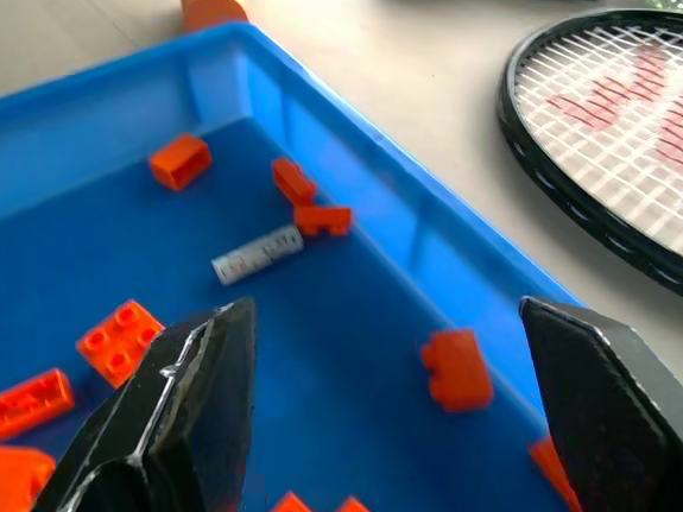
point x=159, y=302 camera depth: 23.3 cm
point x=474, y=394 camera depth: 19.3 cm
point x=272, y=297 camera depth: 23.4 cm
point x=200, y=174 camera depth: 28.0 cm
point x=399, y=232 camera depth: 22.5 cm
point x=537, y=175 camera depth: 27.3 cm
